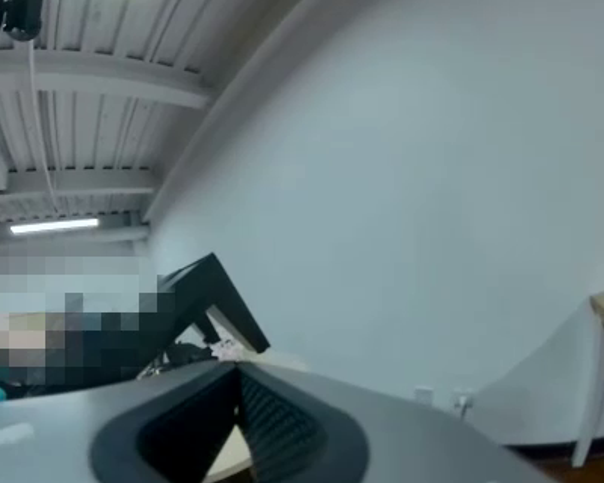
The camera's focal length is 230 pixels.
<question>What's the z-distance of point column 393, row 323 from the camera? Give it in metres.</question>
<answer>1.1 metres.</answer>
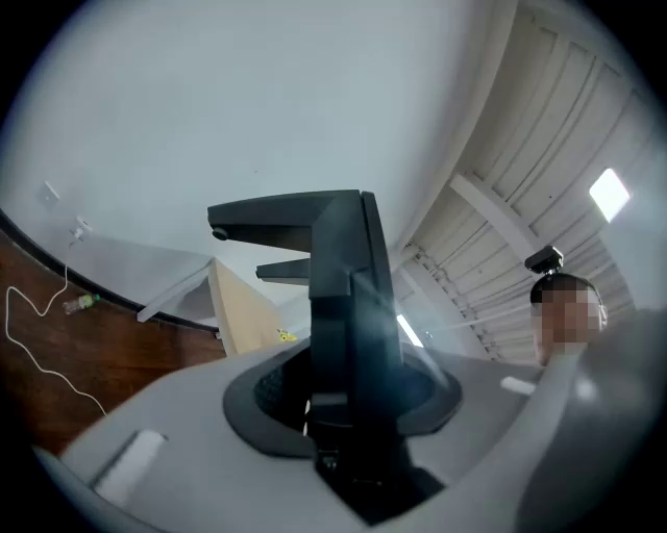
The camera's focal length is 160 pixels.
<question>What's the z-distance of point column 401, row 280 from the camera? Give it in metres.</question>
<answer>2.3 metres.</answer>
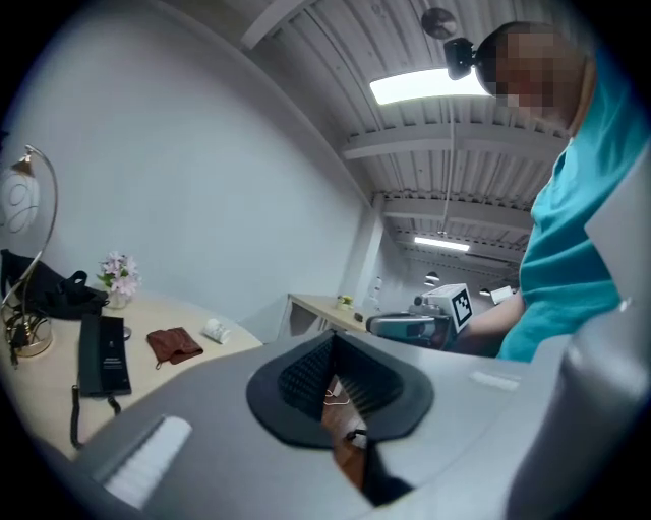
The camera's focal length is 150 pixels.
<question>What's the z-distance of point column 394, row 298 from the camera? Give it in metres.</question>
<answer>4.6 metres.</answer>
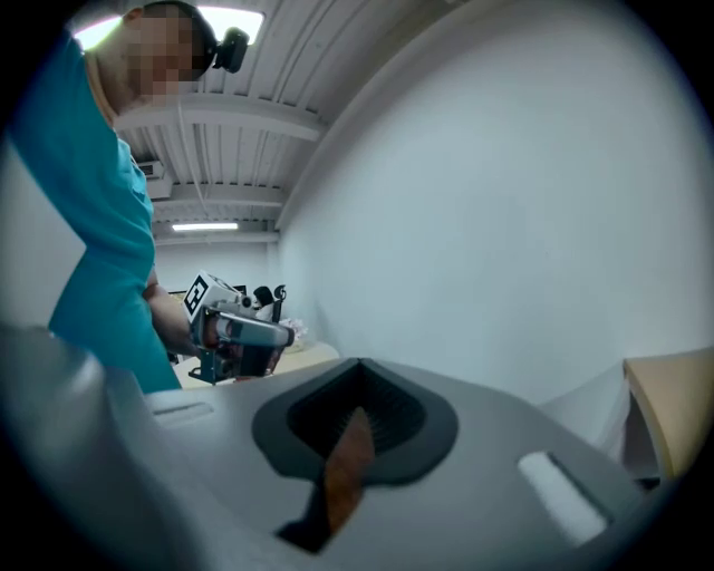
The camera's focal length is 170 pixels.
<question>What's the z-distance of point column 244, row 330 from the camera? Give it in metres.</question>
<answer>0.2 metres.</answer>
